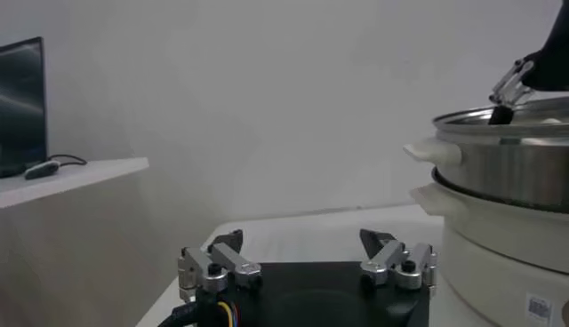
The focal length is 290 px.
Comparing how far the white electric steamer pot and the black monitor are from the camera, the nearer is the white electric steamer pot.
